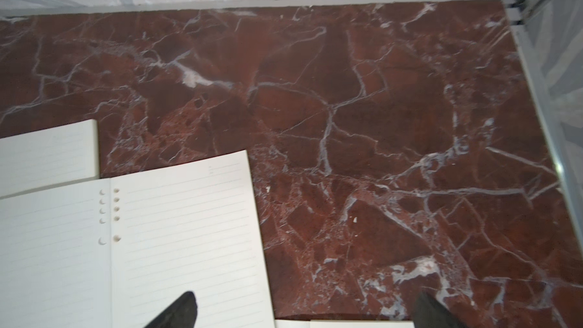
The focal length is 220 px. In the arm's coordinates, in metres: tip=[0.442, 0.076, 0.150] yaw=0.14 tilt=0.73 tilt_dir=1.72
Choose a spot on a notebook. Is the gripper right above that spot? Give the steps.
Notebook: pixel (46, 157)
Where the gripper would land: (306, 264)
Offset right in the image ≈ -0.295 m
Offset up in the image ≈ 0.104 m
Image right, in the arm's axes = (cos(yaw), sin(yaw)) = (cos(0.14), sin(0.14)) = (0.990, 0.140)
Image up, in the arm's axes = (-sin(yaw), cos(yaw)) = (-0.140, 0.990)
Move = offset right × image right + offset up × image up = -0.295 × (0.990, 0.140) + 0.104 × (-0.140, 0.990) = (-0.307, 0.062) m
Goal = tip + move = (0.442, 0.076) + (-0.307, 0.062) = (0.135, 0.138) m
Distance to move = √((-0.307)² + 0.062²) = 0.313 m
Lined up (within 0.02 m)? 0.313 ≥ 0.02, so no
